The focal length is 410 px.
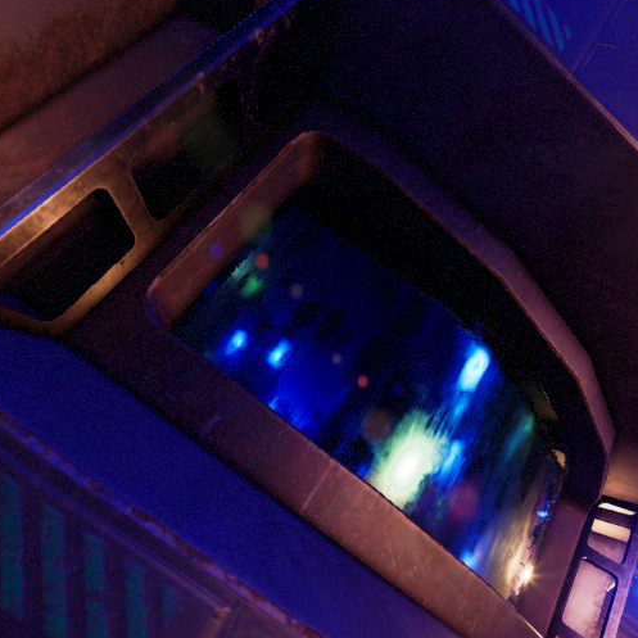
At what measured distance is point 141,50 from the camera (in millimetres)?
1611

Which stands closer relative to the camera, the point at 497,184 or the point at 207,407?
the point at 207,407

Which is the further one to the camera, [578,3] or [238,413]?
[578,3]

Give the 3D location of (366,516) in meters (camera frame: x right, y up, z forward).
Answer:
(0.15, -0.64, 1.32)

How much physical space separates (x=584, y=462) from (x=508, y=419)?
38.7 inches

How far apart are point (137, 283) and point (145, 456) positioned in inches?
25.7

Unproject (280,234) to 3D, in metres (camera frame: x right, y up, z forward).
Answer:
(-0.17, 0.37, 1.80)

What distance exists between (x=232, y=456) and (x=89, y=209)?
3.10 feet

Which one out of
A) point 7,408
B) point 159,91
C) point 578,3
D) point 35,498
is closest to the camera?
point 35,498

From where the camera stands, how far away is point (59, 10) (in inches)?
53.2

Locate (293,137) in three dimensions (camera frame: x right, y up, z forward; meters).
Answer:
(-0.10, 0.72, 1.66)

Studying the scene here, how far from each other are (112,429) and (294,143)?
1.27m

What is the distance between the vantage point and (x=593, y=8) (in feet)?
4.86

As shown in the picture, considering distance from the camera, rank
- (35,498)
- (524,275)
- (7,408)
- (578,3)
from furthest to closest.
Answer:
(524,275)
(578,3)
(7,408)
(35,498)

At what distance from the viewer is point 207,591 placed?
67 cm

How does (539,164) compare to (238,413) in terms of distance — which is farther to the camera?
(539,164)

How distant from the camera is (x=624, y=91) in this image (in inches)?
55.9

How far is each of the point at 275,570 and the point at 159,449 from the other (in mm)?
375

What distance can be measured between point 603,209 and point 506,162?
0.40 meters

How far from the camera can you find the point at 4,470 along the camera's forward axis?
24.8 inches

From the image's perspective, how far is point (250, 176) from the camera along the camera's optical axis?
5.10ft

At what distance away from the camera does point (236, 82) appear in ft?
4.34

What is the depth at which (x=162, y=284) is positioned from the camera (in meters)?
1.38
